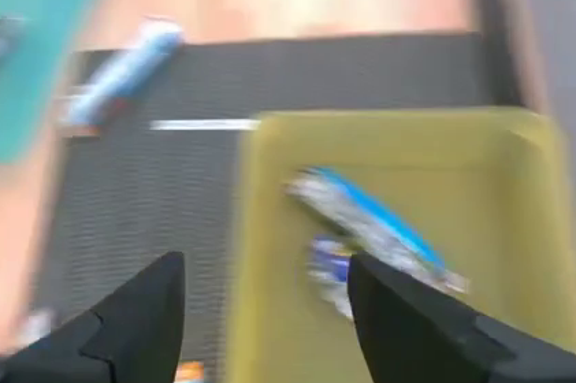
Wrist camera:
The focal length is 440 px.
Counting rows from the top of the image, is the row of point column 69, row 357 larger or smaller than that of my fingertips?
Larger
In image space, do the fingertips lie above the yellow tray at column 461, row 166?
No
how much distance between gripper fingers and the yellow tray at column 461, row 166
Approx. 25.2 cm
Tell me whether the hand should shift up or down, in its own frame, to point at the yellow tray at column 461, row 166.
Down
